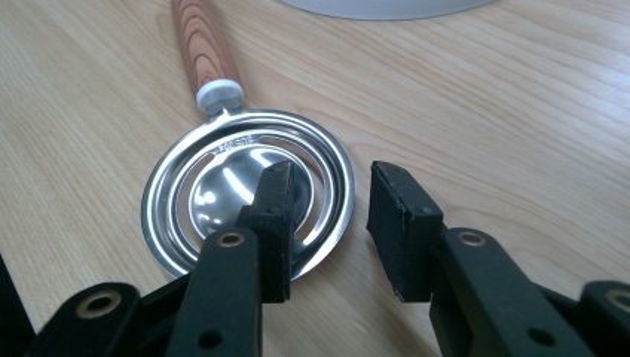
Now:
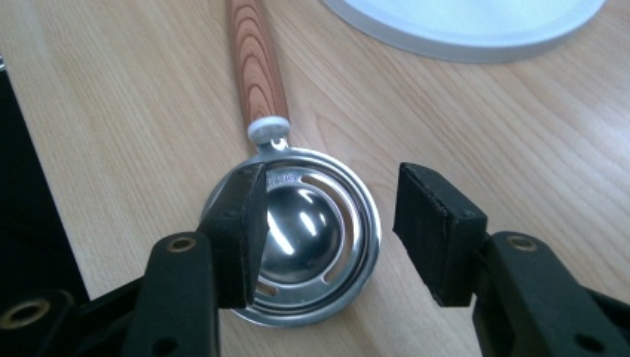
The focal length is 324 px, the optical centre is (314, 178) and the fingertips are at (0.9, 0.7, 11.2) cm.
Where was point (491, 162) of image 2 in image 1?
[514, 105]
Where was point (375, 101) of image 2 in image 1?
[359, 77]
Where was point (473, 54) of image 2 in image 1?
[453, 3]
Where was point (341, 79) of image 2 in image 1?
[315, 65]
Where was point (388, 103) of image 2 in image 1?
[374, 75]
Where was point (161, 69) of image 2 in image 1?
[119, 107]
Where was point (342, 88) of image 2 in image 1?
[319, 73]
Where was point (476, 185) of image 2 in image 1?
[505, 133]
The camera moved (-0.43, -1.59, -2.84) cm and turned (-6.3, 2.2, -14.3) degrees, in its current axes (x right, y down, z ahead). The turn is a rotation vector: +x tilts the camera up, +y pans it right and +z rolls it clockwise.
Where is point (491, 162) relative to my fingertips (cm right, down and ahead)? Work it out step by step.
Same point in image 1: (514, 105)
Lens distortion: small
Corrected for the turn = (514, 105) rotated by (6.3, -2.2, 14.3) degrees = (518, 120)
Disparity in y = 120 - 162 = -42 px
Pixels from centre = 120 - 178 = -58 px
Depth = (focal length * move down - pixels from centre * move ahead) / disparity = (324 * (-1.59) - (-58) * (-2.84)) / (-42) = (-515.16 - 164.72) / (-42) = -679.88 / (-42) = 16.2 cm
Right of the camera = (x - centre x) * depth / focal length = (491 - 314) * 16.2 / 324 = 8.8 cm
Down from the camera = (y - centre y) * depth / focal length = (162 - 178) * 16.2 / 324 = -0.8 cm
Offset = (right, down, depth) - fingertips = (8.8, -0.8, 16.2) - (0.9, 0.7, 11.2) = (7.9, -1.5, 5.0) cm
Is that point where the fingertips would close? no
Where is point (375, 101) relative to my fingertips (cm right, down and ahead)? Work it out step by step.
Same point in image 1: (359, 77)
Lens distortion: small
Corrected for the turn = (359, 77) rotated by (6.3, -2.2, 14.3) degrees = (377, 51)
Disparity in y = 51 - 101 = -50 px
Pixels from centre = 51 - 178 = -127 px
Depth = (focal length * move down - pixels from centre * move ahead) / disparity = (324 * (-1.59) - (-127) * (-2.84)) / (-50) = (-515.16 - 360.68) / (-50) = -875.84 / (-50) = 17.5 cm
Right of the camera = (x - centre x) * depth / focal length = (375 - 314) * 17.5 / 324 = 3.3 cm
Down from the camera = (y - centre y) * depth / focal length = (101 - 178) * 17.5 / 324 = -4.2 cm
Offset = (right, down, depth) - fingertips = (3.3, -4.2, 17.5) - (0.9, 0.7, 11.2) = (2.4, -4.9, 6.3) cm
Is that point where the fingertips would close? no
